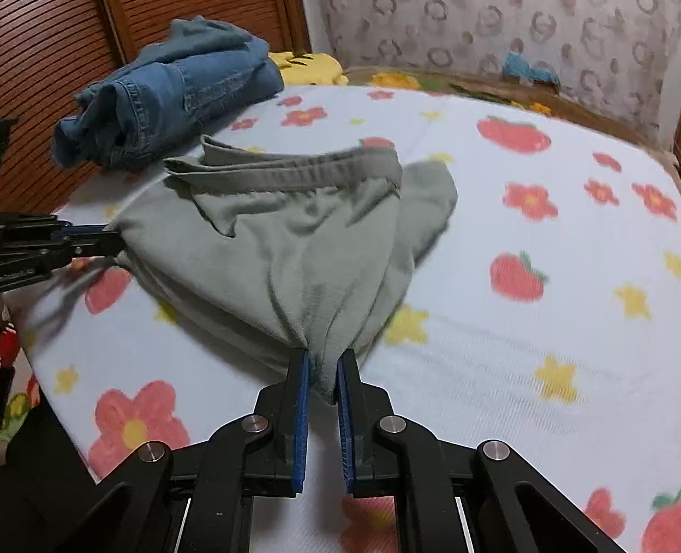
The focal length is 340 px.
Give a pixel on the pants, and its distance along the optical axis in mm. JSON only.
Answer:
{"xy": [303, 251], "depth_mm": 171}

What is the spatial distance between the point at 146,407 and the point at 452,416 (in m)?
0.139

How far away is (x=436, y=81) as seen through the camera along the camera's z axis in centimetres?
104.3

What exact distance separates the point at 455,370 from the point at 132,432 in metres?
0.151

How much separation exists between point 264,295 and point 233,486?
0.102 meters

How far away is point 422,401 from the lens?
0.426ft

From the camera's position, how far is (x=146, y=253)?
19.2 cm

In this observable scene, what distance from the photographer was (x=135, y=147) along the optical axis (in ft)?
0.881

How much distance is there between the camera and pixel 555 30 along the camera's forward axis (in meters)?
1.107

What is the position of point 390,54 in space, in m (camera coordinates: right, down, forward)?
(0.304, -1.259, 1.656)

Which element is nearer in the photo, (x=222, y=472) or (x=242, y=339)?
(x=222, y=472)

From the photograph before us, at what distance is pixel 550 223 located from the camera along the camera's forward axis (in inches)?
7.34

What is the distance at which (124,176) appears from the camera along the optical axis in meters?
0.316

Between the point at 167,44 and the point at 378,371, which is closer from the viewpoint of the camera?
the point at 378,371

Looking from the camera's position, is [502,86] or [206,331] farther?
[502,86]

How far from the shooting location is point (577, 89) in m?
1.264

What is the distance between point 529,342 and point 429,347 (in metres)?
0.048

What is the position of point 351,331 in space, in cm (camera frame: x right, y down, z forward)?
(0.4, 2.2, 13.4)
